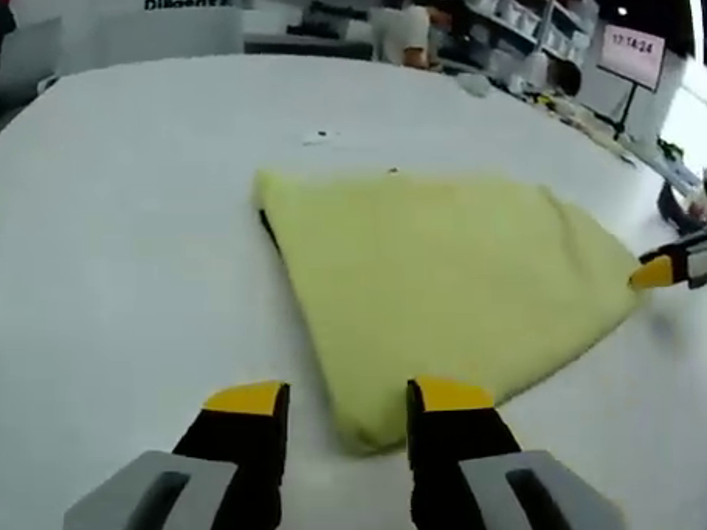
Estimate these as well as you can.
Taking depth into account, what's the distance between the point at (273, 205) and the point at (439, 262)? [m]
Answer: 0.120
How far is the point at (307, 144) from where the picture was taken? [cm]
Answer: 33.3
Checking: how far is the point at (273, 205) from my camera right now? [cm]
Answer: 21.6
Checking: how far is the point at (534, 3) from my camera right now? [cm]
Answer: 241.4
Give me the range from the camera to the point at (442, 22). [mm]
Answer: 1511
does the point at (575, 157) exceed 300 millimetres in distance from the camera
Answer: yes
